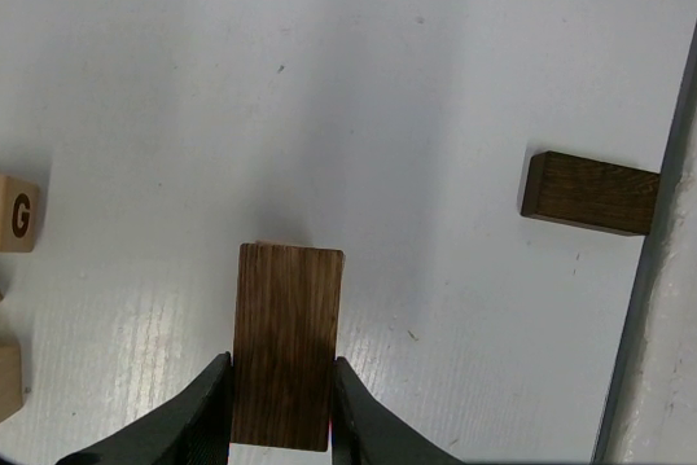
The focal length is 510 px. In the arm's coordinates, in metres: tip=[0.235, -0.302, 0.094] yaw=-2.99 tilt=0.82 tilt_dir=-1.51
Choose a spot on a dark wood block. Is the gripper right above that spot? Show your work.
Dark wood block: pixel (288, 283)
Spot straight below the gripper: (282, 365)
Offset right in the image ≈ 0.002 m
Offset up in the image ≈ 0.024 m
Image right, in the arm's axes = (cos(yaw), sin(yaw)) = (cos(-2.99), sin(-2.99)) = (-0.989, -0.151)
Image up, in the arm's axes = (-sin(yaw), cos(yaw)) = (0.151, -0.989)
Move = offset right × image right + offset up × image up = 0.002 × (-0.989, -0.151) + 0.024 × (0.151, -0.989) = (0.002, -0.024) m
Target = tip + move = (0.235, -0.302) + (0.002, -0.024) = (0.237, -0.326) m
Distance to move = √(0.002² + (-0.024)²) = 0.024 m
Lined up (within 0.02 m)? 0.024 ≥ 0.02, so no
